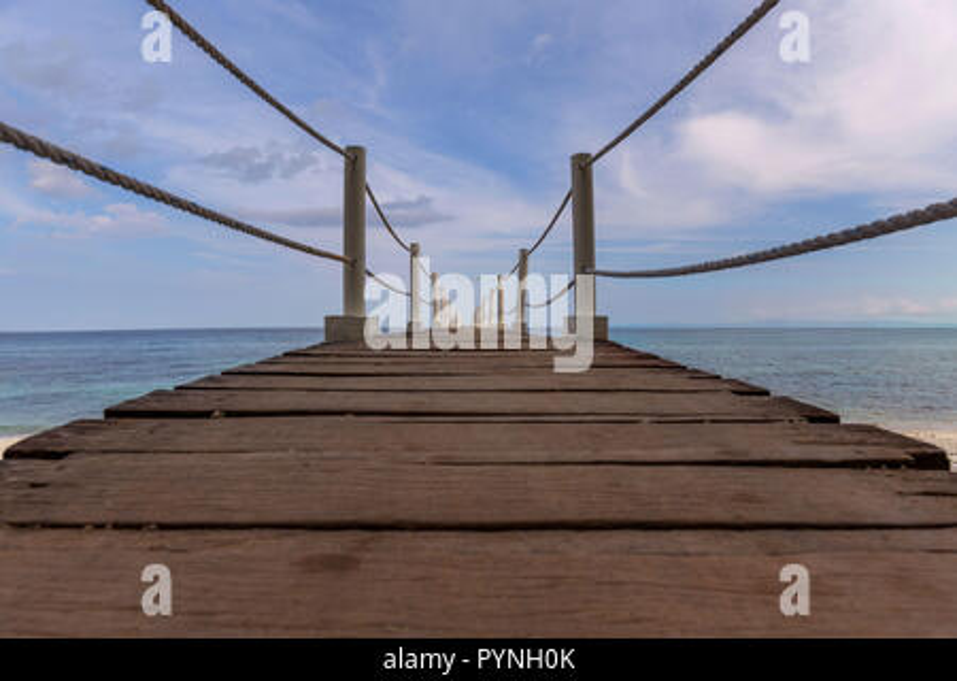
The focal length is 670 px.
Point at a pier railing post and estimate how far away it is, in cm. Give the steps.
Location: (351, 252)
Edges: (347, 339), (358, 147)
Size in the image = √((358 - 347)² + (339 - 147)²) = 192 px
Actual size ≈ 94.5 cm
Depth = focal length × actual size / size in the image = 670 × 94.5 / 192 = 329.8 cm
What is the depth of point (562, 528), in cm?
101.7
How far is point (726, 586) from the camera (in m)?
0.894
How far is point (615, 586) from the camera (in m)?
0.896
